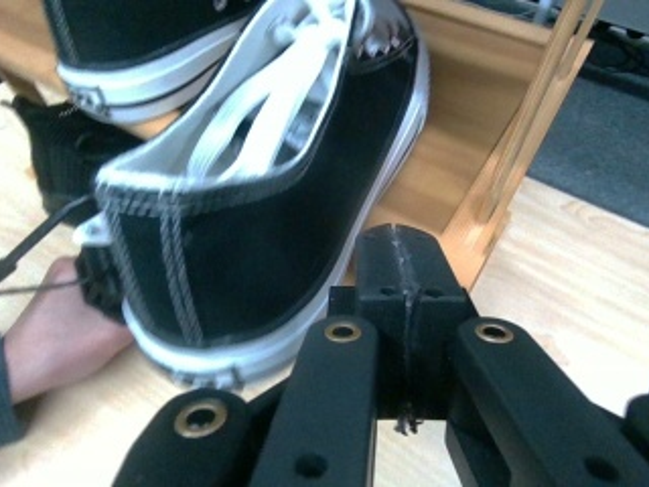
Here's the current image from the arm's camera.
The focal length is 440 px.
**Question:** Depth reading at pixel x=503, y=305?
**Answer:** 38.7 cm.

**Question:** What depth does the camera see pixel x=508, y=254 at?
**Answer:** 41.8 cm.

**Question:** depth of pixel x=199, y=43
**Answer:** 24.8 cm.

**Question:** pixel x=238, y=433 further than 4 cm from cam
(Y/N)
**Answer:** Y.

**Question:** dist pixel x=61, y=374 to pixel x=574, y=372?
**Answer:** 39.1 cm.

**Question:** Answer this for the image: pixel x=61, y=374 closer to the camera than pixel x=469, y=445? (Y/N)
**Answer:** N.

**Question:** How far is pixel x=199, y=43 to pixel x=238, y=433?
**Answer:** 24.2 cm.

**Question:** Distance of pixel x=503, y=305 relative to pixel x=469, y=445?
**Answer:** 34.3 cm.

